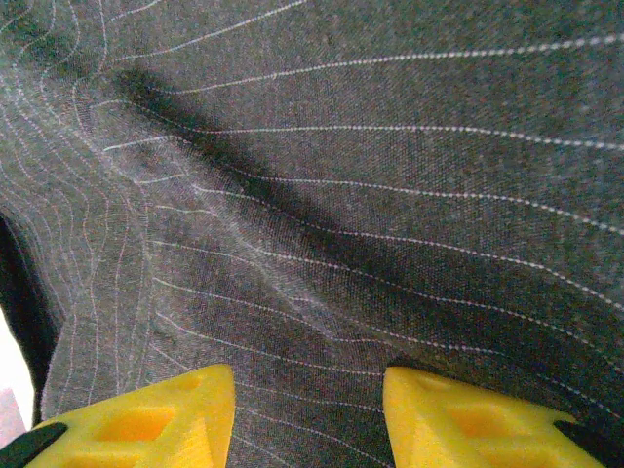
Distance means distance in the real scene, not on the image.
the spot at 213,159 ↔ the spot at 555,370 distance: 8.9 cm
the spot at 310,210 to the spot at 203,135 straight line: 3.8 cm
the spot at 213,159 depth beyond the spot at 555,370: 3.4 cm
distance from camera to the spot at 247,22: 8.4 cm
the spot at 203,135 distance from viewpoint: 10.3 cm
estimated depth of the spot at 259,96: 8.9 cm
